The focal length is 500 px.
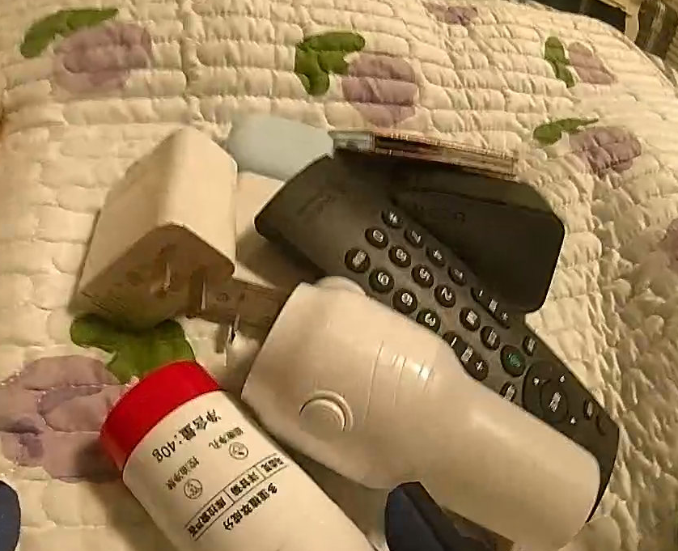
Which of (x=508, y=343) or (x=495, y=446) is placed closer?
(x=495, y=446)

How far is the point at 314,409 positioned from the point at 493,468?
0.155 feet

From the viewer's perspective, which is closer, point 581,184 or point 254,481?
point 254,481

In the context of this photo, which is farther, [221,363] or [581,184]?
[581,184]

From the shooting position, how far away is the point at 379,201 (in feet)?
0.546

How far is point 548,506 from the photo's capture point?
0.370 feet

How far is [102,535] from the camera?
102 mm

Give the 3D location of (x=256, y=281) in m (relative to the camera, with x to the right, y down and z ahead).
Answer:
(-0.025, 0.002, 0.150)

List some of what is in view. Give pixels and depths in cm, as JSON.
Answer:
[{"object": "white charger plug", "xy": [164, 226], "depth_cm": 12.3}, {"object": "red cap", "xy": [164, 408], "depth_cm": 10.6}, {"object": "round button", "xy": [324, 412], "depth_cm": 10.6}]

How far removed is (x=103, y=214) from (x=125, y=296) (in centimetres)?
4.1

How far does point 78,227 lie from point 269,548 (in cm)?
13.1

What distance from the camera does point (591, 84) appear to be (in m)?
0.316

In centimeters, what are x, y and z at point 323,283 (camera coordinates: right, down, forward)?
(-0.4, 0.2, 14.2)

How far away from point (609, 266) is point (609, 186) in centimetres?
4.9

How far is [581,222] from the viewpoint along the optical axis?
23.0 cm

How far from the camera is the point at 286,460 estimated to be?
107 millimetres

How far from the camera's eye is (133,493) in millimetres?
103

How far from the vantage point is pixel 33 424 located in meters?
0.114
